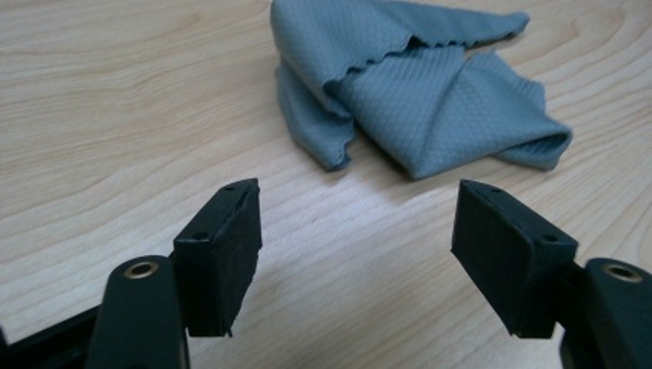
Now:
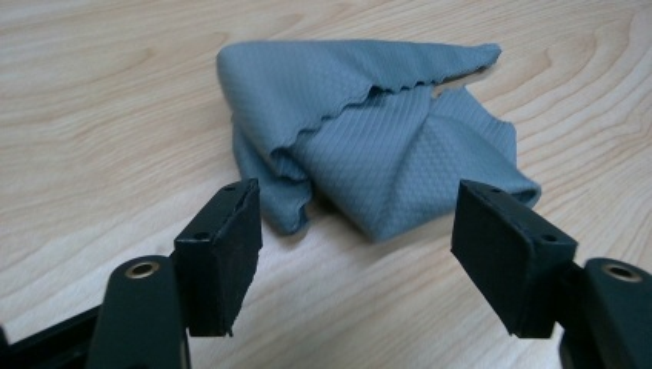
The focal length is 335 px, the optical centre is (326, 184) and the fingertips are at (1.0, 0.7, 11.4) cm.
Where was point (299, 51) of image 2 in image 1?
[344, 2]
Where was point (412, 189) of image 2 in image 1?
[449, 131]
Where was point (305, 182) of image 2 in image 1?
[349, 121]
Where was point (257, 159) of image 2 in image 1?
[305, 99]
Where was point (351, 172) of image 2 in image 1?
[394, 109]
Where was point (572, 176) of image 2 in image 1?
[601, 132]
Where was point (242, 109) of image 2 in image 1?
[293, 50]
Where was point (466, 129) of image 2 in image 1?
[499, 80]
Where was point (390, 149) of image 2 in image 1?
[430, 90]
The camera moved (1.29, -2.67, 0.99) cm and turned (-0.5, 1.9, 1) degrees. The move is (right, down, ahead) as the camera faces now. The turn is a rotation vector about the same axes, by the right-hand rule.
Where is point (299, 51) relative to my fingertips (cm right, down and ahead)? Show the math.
Same point in image 1: (344, 2)
Lens distortion: small
With the camera's turn undone = (344, 2) rotated by (0.5, -1.9, -1) degrees = (330, -2)
Disparity in y = -2 - 51 = -53 px
Pixels from centre = -2 - 184 = -186 px
Depth = (focal length * move down - pixels from centre * move ahead) / disparity = (335 * (-2.67) - (-186) * 0.99) / (-53) = (-894.45 - (-184.14)) / (-53) = -710.31 / (-53) = 13.4 cm
Right of the camera = (x - centre x) * depth / focal length = (299 - 326) * 13.4 / 335 = -1.1 cm
Down from the camera = (y - centre y) * depth / focal length = (51 - 184) * 13.4 / 335 = -5.3 cm
From the fingertips = (right, down, depth) - fingertips = (-1.1, -5.3, 13.4) - (1.0, 0.7, 11.4) = (-2.1, -6.0, 2.0) cm
Between the fingers? no
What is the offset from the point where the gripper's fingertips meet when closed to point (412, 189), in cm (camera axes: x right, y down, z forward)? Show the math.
Same point in image 1: (449, 131)
Lens distortion: small
With the camera's turn undone = (449, 131) rotated by (0.5, -1.9, -1) degrees = (436, 127)
Disparity in y = 127 - 189 = -62 px
Pixels from centre = 127 - 184 = -57 px
Depth = (focal length * move down - pixels from centre * move ahead) / disparity = (335 * (-2.67) - (-57) * 0.99) / (-62) = (-894.45 - (-56.43)) / (-62) = -838.02 / (-62) = 13.5 cm
Right of the camera = (x - centre x) * depth / focal length = (412 - 326) * 13.5 / 335 = 3.5 cm
Down from the camera = (y - centre y) * depth / focal length = (189 - 184) * 13.5 / 335 = 0.2 cm
From the fingertips = (right, down, depth) - fingertips = (3.5, 0.2, 13.5) - (1.0, 0.7, 11.4) = (2.5, -0.5, 2.1) cm
Between the fingers? no
